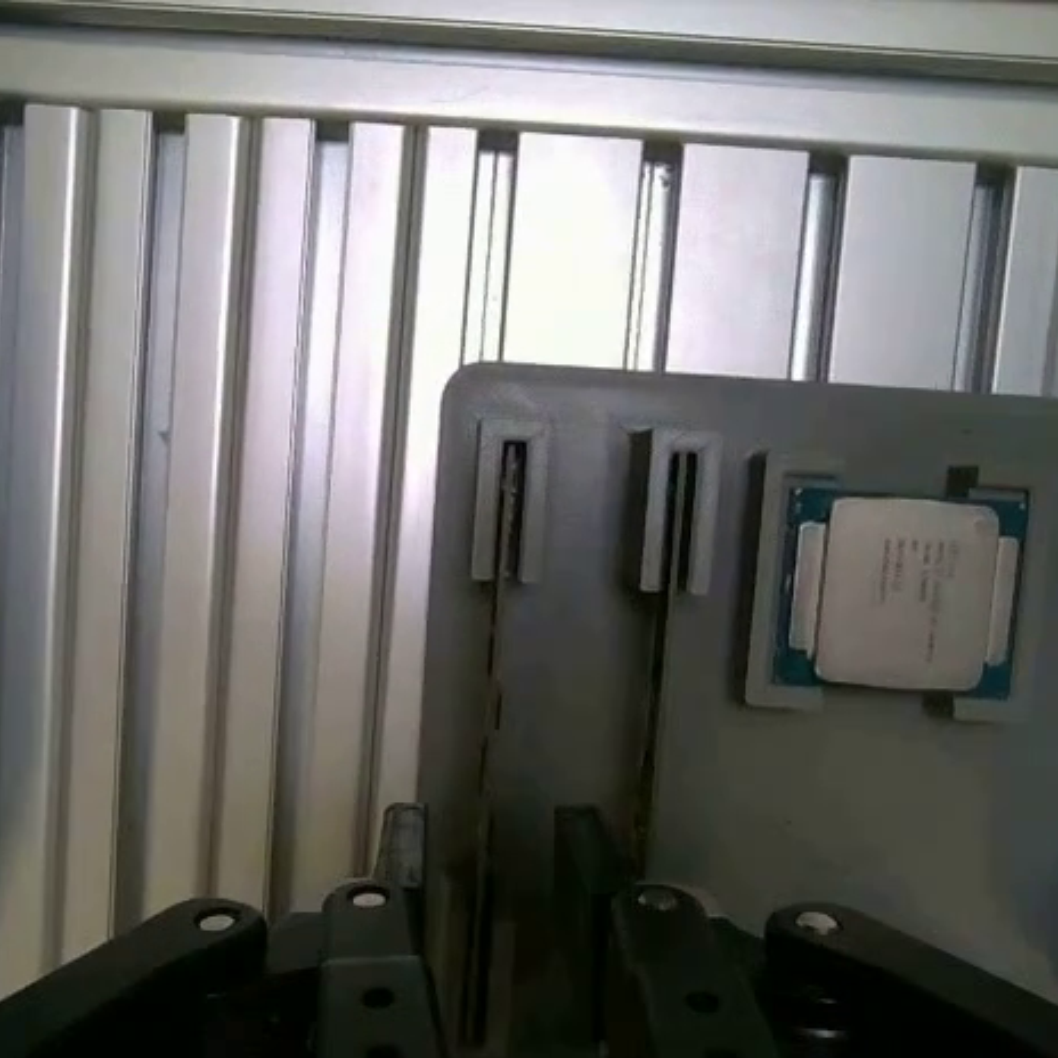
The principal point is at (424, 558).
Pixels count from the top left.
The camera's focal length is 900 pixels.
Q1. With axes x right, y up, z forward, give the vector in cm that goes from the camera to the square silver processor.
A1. 10.8, -0.1, 19.8

